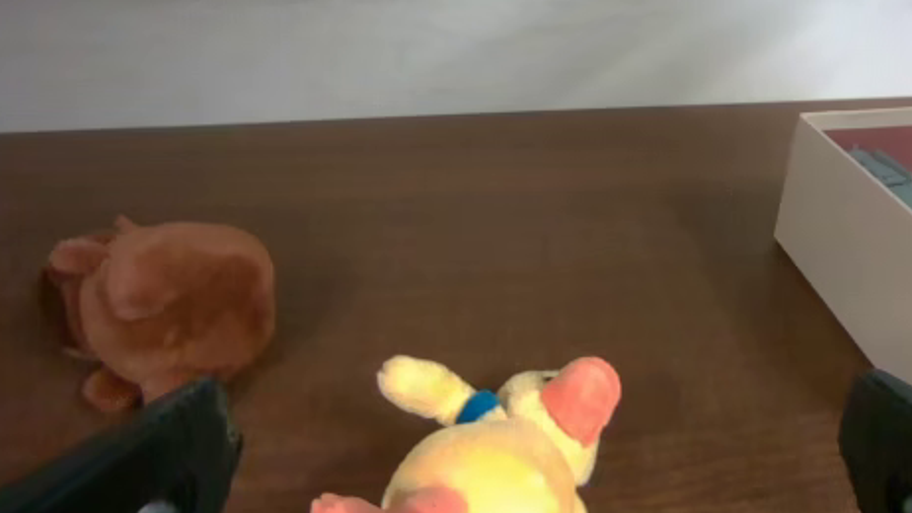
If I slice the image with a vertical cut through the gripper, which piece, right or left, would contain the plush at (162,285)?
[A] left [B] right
A
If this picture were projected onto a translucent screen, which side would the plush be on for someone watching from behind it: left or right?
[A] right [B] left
A
